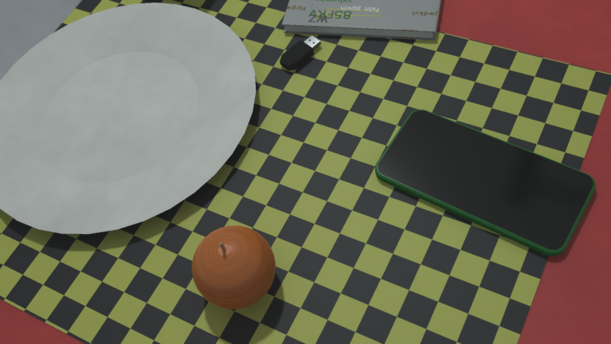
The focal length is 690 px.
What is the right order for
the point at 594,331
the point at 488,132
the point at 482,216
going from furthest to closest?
the point at 488,132, the point at 482,216, the point at 594,331

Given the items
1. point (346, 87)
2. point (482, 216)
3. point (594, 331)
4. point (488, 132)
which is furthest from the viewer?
point (346, 87)

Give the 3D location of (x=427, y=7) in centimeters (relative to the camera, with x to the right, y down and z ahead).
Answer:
(11.2, -15.1, 62.9)

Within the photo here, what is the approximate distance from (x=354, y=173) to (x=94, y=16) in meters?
0.326

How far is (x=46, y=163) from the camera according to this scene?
60.7 cm

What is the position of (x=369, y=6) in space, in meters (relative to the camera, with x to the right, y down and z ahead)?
(0.060, -0.155, 0.642)

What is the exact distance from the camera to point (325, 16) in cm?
64.4

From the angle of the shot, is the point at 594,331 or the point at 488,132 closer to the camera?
the point at 594,331

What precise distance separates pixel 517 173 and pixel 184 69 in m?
0.317

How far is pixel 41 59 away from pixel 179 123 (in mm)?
172

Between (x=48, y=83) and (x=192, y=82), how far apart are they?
14.4 centimetres

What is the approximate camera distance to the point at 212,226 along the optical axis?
55.0 cm

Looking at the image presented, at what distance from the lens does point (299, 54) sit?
62.4cm

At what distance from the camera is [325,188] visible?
0.553m

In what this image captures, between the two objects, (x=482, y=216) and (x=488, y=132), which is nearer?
(x=482, y=216)

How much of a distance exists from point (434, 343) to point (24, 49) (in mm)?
1845

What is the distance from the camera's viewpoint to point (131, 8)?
0.687 meters

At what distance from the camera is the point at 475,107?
22.59 inches

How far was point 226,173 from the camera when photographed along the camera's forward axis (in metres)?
0.576

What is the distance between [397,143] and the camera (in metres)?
0.556

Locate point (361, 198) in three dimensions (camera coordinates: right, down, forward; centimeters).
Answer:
(4.4, 2.1, 54.3)

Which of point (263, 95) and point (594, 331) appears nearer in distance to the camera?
point (594, 331)

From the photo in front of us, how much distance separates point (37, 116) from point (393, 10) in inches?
13.60
